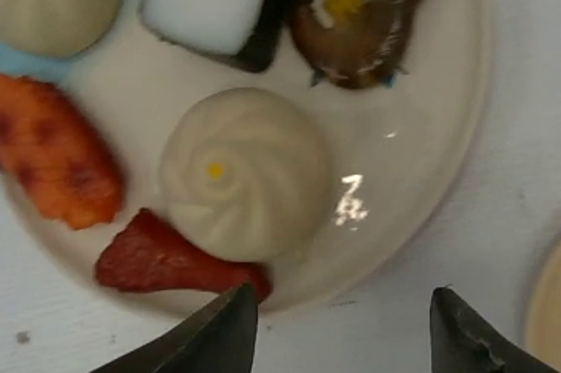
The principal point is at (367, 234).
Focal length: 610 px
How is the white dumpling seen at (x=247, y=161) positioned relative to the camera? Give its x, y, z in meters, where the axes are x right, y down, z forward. -0.037, -0.023, 0.191
